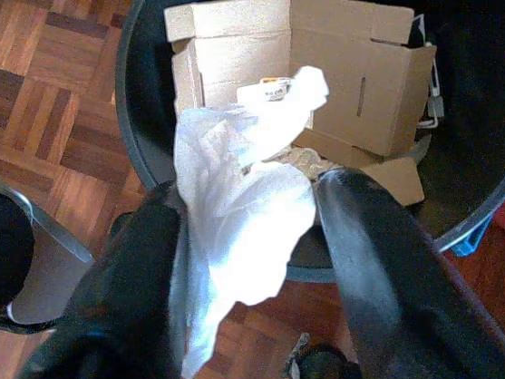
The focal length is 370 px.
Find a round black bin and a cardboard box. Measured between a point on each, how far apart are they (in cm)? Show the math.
Round black bin: pixel (480, 4), depth: about 27.9 cm
Cardboard box: pixel (235, 42), depth: about 35.8 cm
Gap in the image plane: about 19.4 cm
Depth gap = 35.8 - 27.9 = 7.9 cm
Straight-line distance = sqrt(gap in the image plane^2 + depth gap^2) = sqrt(19.4^2 + 7.9^2) = 20.9 cm
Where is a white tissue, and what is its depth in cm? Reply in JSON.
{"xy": [251, 206], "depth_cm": 9.0}
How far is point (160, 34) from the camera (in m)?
0.31
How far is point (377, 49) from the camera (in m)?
0.33
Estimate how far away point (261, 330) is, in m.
0.59
